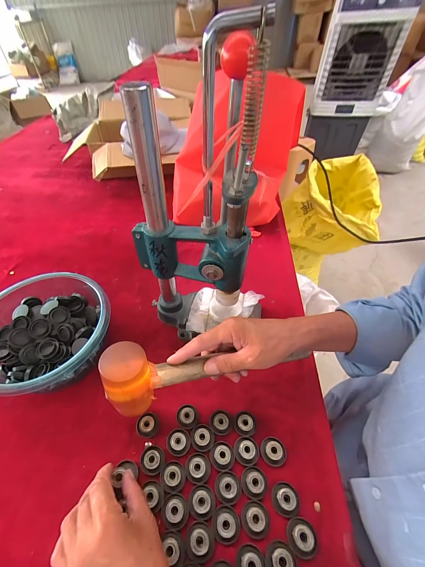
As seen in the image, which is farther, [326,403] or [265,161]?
[265,161]

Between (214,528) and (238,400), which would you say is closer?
(214,528)

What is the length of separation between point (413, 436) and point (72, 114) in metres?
1.527

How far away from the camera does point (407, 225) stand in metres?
1.887

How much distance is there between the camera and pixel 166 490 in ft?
0.928

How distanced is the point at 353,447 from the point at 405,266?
1.715 meters

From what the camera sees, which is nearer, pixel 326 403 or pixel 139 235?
pixel 139 235

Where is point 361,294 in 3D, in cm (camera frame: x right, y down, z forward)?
(92.8, 8.1, 160.0)

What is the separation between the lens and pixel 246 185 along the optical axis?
0.259 m

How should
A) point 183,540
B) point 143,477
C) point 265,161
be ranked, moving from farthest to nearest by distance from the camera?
point 265,161 → point 143,477 → point 183,540

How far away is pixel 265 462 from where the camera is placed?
314 mm

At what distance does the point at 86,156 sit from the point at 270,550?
1.291 meters

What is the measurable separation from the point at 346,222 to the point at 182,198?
2.209 feet

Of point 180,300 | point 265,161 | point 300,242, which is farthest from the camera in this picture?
point 300,242

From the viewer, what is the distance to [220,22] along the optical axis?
0.594 feet

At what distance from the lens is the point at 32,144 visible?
112.5cm

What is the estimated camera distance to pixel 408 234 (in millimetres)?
1800

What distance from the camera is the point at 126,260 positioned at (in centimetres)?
58.1

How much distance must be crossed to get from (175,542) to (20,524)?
19.1 cm

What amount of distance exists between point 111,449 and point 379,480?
1.114 feet

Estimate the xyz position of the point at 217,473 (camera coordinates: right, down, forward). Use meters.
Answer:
(0.004, 0.249, 0.300)

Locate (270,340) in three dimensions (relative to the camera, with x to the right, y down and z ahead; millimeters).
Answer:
(65, 69, 285)

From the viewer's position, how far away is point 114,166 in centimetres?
74.9
